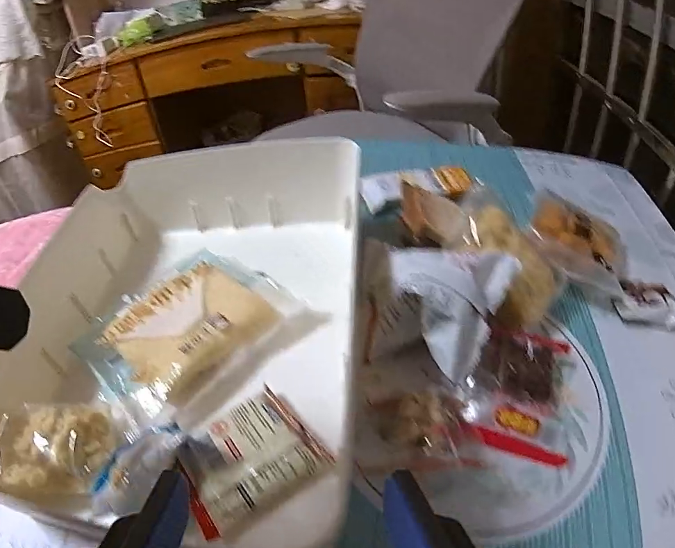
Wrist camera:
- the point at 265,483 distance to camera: 21.0 cm
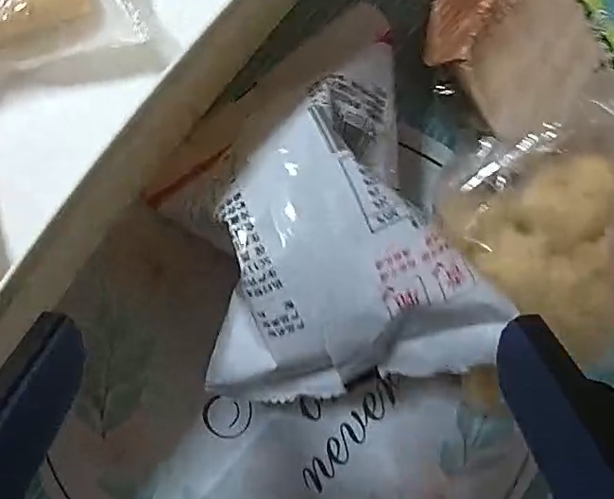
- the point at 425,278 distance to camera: 13.9 cm
